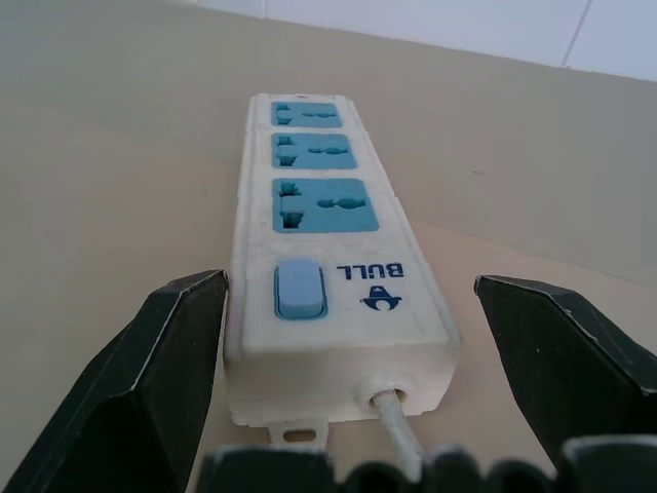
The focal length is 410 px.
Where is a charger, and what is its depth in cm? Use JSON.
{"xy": [343, 334], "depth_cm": 9.4}
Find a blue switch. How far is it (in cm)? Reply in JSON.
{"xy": [300, 293], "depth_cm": 10.0}
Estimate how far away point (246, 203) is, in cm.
13.7
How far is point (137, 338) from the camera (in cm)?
6.5
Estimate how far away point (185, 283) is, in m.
0.08
